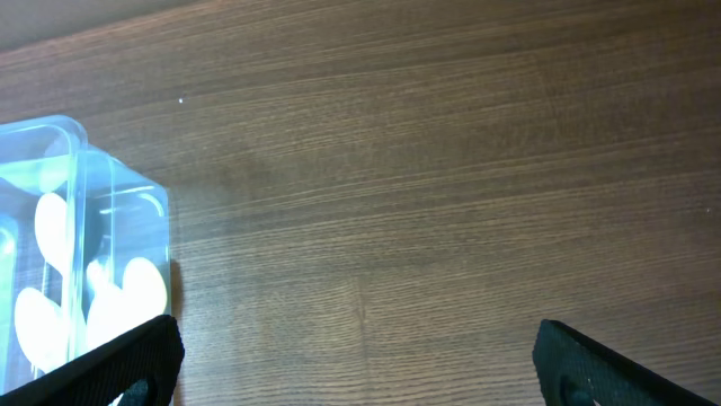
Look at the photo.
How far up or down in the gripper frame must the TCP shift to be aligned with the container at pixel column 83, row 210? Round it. The gripper should go 6 centimeters down.
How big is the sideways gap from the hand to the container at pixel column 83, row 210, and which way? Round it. My estimate is 22 centimeters left.
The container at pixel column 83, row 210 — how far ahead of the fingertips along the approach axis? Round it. I'd say 19 centimeters.
